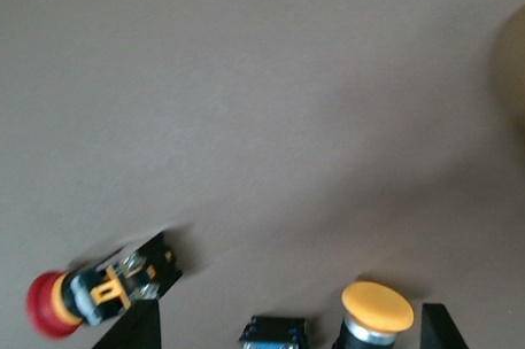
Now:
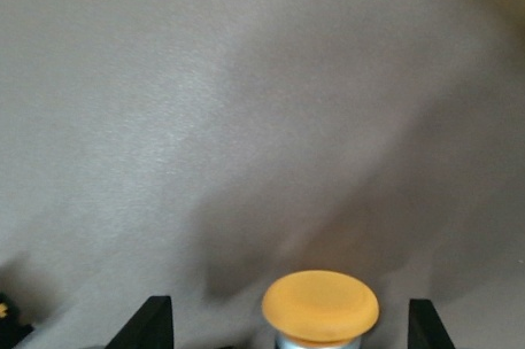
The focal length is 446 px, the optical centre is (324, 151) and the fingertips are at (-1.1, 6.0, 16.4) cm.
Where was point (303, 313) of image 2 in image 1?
[368, 308]
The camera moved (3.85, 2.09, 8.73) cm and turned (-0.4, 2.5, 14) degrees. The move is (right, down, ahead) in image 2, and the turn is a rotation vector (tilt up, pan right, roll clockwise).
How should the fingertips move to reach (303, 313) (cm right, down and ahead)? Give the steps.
Same point in image 1: (368, 308)
Lens distortion: small
Corrected for the turn = (368, 308) rotated by (0.4, -2.5, -14) degrees = (385, 291)
Parallax in x = 385 - 303 = 82 px
Pixels from centre = 385 - 324 = 61 px
Depth = (focal length · move right - pixels from centre · move ahead) / parallax = (446 · 3.85 - 61 · 8.73) / 82 = (1717.1 - 532.53) / 82 = 1184.57 / 82 = 14.4 cm
Right of the camera = (x - centre x) · depth / focal length = (303 - 324) · 14.4 / 446 = -0.7 cm
Down from the camera = (y - centre y) · depth / focal length = (313 - 151) · 14.4 / 446 = 5.2 cm
From the fingertips = (right, down, depth) - fingertips = (-0.7, 5.2, 14.4) - (-1.1, 6.0, 16.4) = (0.4, -0.8, -2.0) cm
Between the fingers? yes
